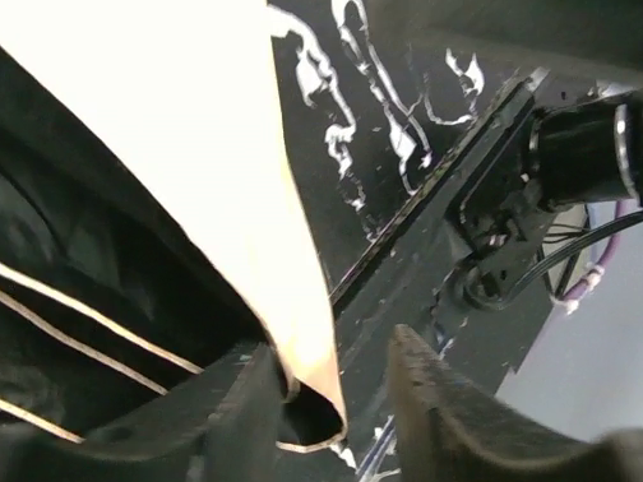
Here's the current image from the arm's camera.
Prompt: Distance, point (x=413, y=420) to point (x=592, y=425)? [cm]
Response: 36.3

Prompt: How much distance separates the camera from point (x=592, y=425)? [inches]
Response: 15.5

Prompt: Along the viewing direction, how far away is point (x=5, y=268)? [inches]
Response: 6.2

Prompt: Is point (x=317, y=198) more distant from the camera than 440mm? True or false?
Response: false

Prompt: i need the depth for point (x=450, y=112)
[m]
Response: 0.307

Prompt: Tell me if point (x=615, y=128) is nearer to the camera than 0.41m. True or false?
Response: true

